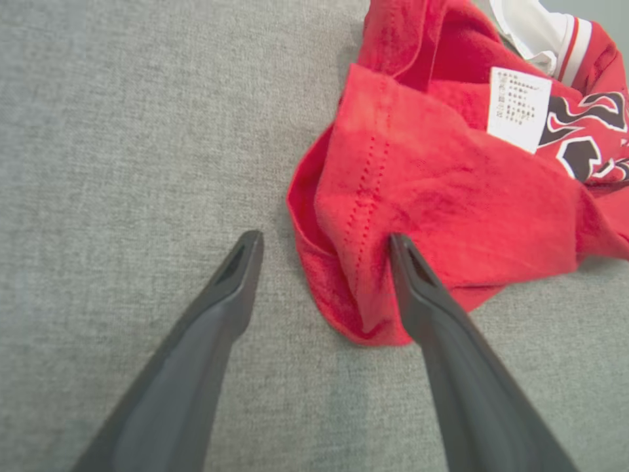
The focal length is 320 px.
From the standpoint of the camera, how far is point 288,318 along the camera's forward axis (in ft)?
0.34

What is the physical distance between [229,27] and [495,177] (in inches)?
5.07

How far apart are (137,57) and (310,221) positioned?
0.298ft

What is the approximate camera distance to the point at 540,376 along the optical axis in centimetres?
13.6

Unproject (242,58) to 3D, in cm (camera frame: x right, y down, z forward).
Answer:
(-3.1, -7.6, 13.4)

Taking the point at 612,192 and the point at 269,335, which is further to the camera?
the point at 612,192

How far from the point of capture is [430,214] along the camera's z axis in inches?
4.36

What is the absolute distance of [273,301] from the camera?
0.10 m

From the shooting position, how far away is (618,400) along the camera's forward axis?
0.15 m

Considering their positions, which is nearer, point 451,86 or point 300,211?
point 300,211

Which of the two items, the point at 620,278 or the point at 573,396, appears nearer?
the point at 573,396

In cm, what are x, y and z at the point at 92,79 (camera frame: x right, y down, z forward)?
(-7.7, -5.4, 10.7)

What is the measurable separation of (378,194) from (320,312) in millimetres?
44

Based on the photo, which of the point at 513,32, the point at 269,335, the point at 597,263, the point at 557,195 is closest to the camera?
the point at 269,335

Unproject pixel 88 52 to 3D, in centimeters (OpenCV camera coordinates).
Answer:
(-8.2, -6.6, 11.0)

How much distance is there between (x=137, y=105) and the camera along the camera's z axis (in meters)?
0.11

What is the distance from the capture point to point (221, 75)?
12.6 centimetres

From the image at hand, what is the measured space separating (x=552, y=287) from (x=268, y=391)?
142 mm

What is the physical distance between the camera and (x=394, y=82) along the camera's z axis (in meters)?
0.10

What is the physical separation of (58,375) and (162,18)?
0.14 m

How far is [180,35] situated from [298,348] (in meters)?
0.13

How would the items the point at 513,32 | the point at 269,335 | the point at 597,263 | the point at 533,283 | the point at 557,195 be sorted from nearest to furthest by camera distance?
the point at 269,335
the point at 557,195
the point at 533,283
the point at 597,263
the point at 513,32

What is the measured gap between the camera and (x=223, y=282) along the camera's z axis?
0.269 feet
